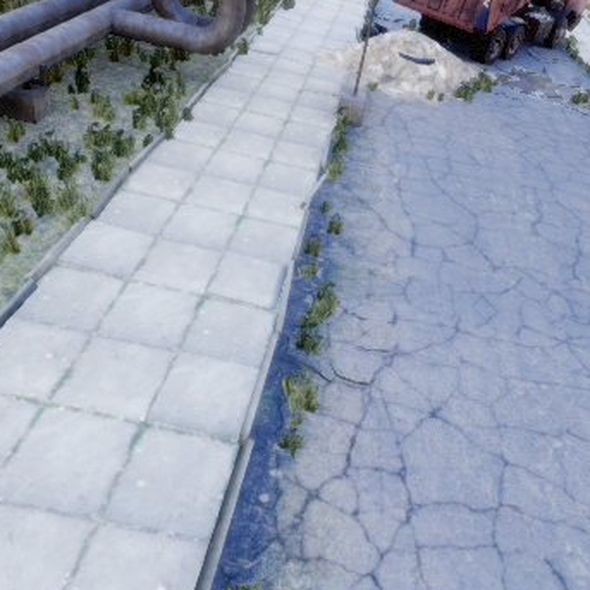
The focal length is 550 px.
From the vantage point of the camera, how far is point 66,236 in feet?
25.5

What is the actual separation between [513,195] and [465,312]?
14.0 ft

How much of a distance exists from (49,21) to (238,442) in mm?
10066

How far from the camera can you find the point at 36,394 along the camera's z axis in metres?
6.10

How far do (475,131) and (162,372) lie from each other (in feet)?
33.7

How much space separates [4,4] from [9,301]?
37.5ft

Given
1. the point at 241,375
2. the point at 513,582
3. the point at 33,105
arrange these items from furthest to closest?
the point at 33,105 → the point at 241,375 → the point at 513,582

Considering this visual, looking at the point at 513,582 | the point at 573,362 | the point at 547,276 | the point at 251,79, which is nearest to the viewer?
the point at 513,582

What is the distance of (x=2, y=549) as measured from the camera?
5.01 meters

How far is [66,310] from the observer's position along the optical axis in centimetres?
698

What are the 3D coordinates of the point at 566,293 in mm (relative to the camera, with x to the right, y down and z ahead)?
(4454, -47, 8670)

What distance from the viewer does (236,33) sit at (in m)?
11.6

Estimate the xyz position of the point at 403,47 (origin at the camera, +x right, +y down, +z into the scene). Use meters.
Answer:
(3.16, -7.22, 15.02)

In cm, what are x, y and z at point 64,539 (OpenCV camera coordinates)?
(-190, 200, 512)

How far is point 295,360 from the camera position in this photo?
22.3ft

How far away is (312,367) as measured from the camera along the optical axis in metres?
6.73

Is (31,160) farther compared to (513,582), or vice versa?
(31,160)

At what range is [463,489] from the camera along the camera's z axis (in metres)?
5.90

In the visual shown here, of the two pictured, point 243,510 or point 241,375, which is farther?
point 241,375

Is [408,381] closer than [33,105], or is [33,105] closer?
[408,381]

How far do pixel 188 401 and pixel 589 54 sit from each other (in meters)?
23.8

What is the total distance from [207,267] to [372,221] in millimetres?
3110

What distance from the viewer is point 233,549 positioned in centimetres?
521
